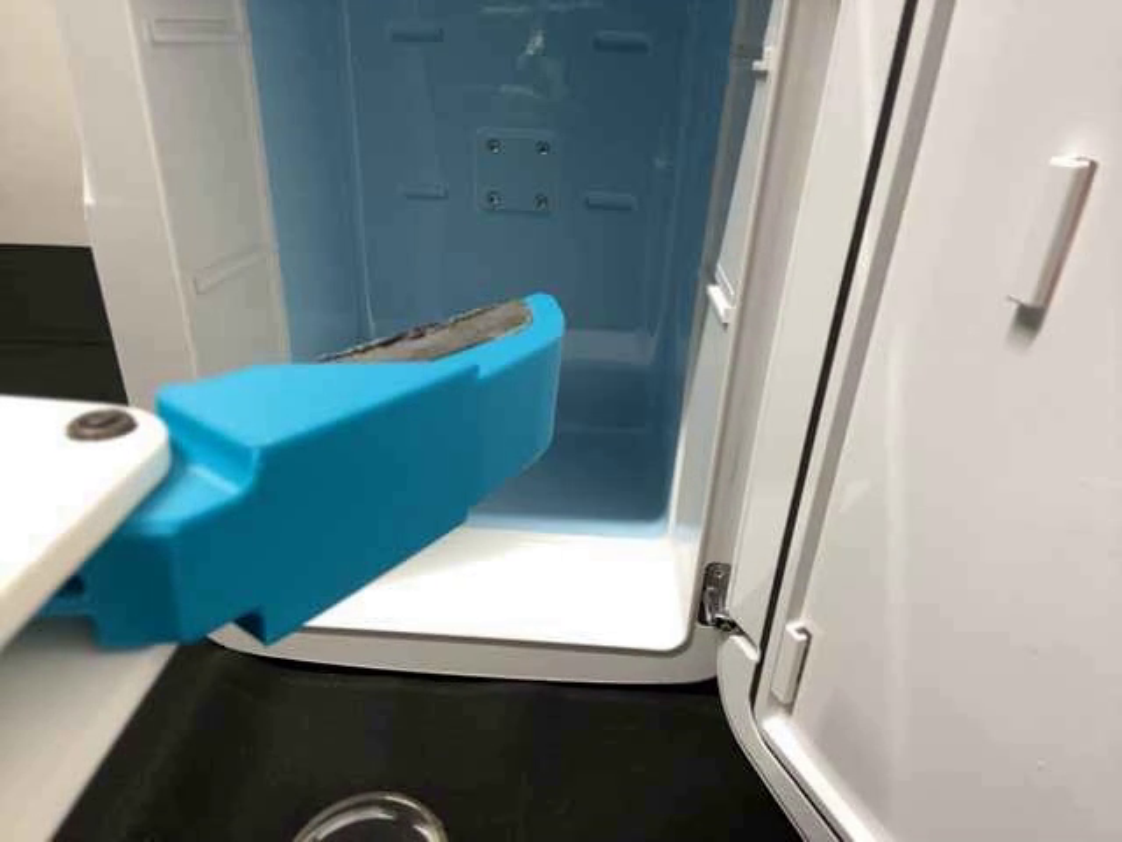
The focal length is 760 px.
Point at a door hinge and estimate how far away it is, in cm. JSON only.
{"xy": [714, 614], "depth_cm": 32.9}
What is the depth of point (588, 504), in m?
0.456
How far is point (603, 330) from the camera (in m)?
0.504
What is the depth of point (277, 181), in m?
0.368
